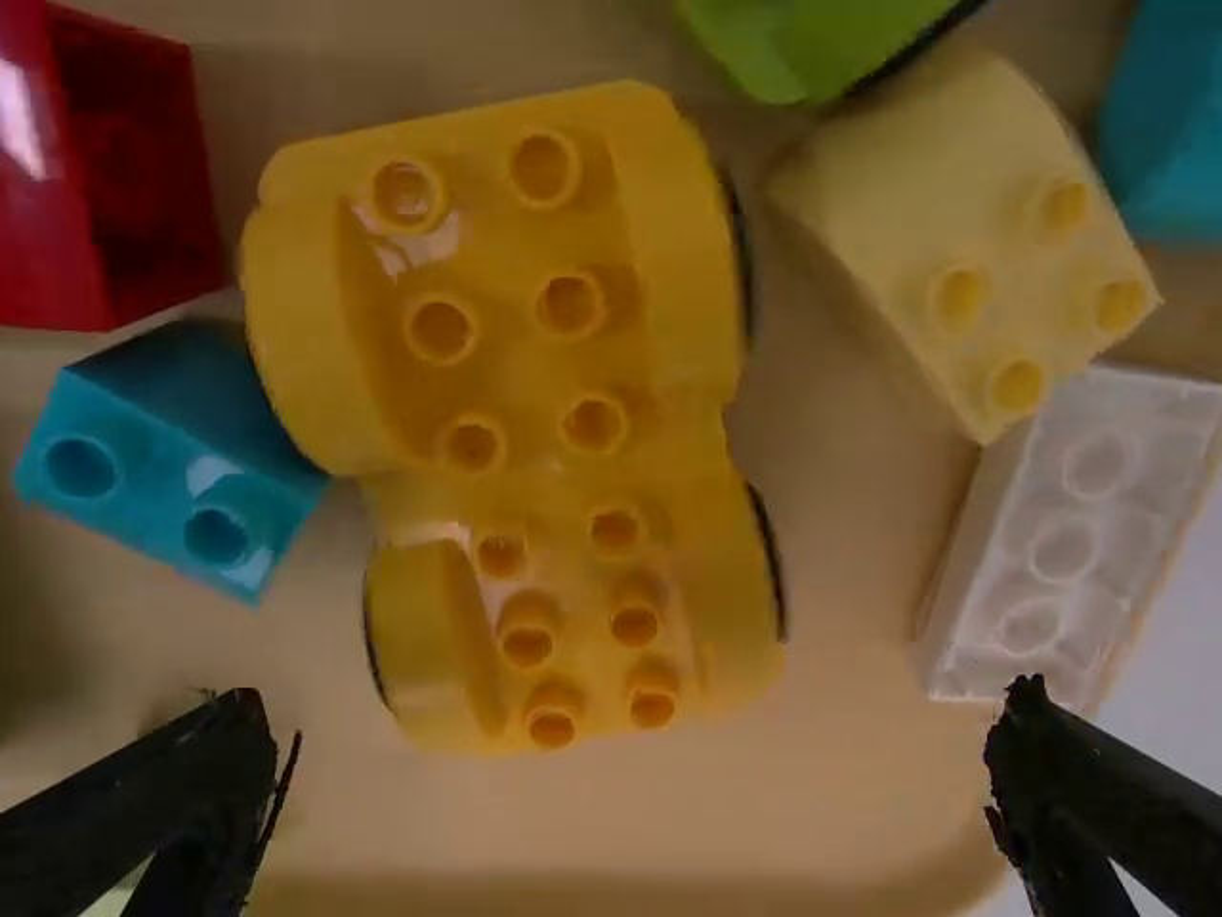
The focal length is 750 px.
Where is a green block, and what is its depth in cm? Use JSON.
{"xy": [787, 48], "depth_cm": 8.6}
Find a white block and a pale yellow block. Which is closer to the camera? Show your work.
White block: pixel (1083, 497), depth ≈ 12.5 cm
Pale yellow block: pixel (969, 220), depth ≈ 9.8 cm
Comparison: 9.8 < 12.5
Closer: pale yellow block
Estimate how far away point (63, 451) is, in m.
0.089
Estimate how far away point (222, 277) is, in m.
0.108
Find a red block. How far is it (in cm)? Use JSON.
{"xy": [107, 218], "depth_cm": 8.2}
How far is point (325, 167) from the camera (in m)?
0.087
